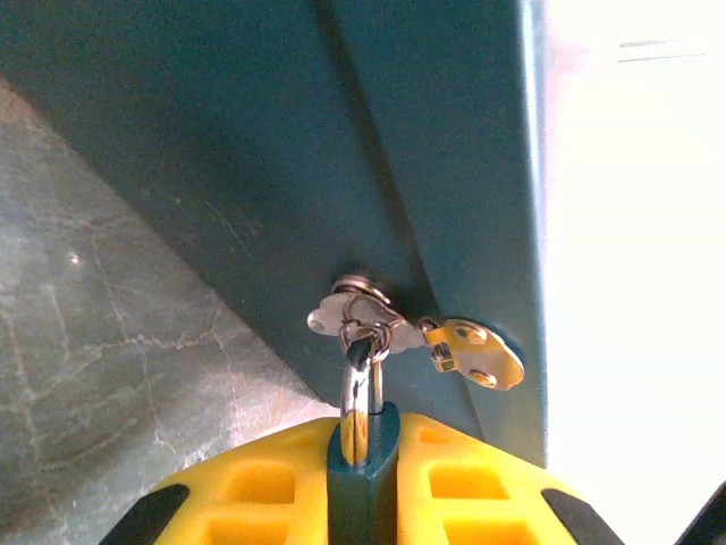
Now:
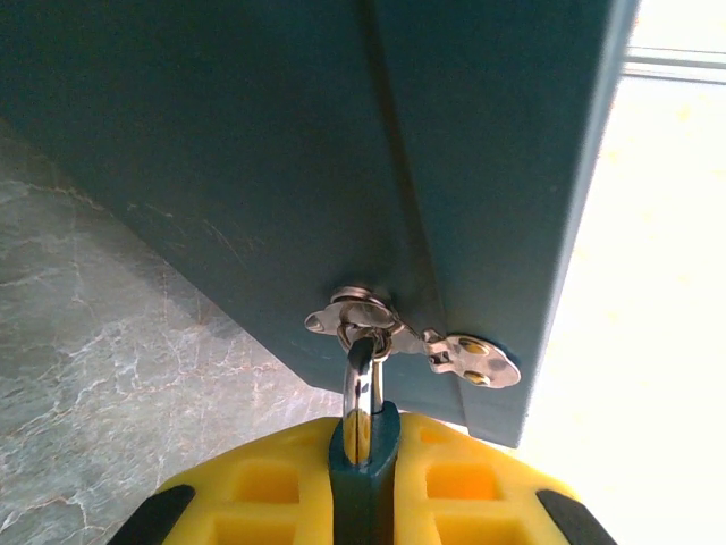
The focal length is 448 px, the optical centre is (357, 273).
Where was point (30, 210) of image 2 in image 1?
[105, 370]
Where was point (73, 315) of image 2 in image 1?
[156, 458]
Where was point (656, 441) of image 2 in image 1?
out of view
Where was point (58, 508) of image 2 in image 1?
out of view
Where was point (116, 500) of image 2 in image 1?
out of view
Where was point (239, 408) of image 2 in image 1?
hidden
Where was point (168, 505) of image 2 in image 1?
on the gripper
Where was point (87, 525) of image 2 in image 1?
out of view
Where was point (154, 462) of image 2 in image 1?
out of view
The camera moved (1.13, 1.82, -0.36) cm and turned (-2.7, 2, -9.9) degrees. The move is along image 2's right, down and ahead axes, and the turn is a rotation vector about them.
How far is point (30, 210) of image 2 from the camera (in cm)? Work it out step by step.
Same point in image 1: (105, 370)
Lens distortion: small
Corrected for the turn = (105, 370) rotated by (2.7, -2, 9.9) degrees = (74, 303)
Parallax in y = 303 - 210 = 93 px
Pixels from centre = 303 - 273 = 30 px
Depth = (focal length * move down - pixels from centre * move ahead) / parallax = (448 * 1.82 - 30 * (-0.36)) / 93 = (815.36 - (-10.8)) / 93 = 826.16 / 93 = 8.9 cm
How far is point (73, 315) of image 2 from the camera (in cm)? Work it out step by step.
Same point in image 1: (156, 458)
Lens distortion: small
Corrected for the turn = (156, 458) rotated by (2.7, -2, 9.9) degrees = (113, 398)
Parallax in y = 398 - 315 = 83 px
Pixels from centre = 398 - 273 = 125 px
Depth = (focal length * move down - pixels from centre * move ahead) / parallax = (448 * 1.82 - 125 * (-0.36)) / 83 = (815.36 - (-45)) / 83 = 860.36 / 83 = 10.4 cm
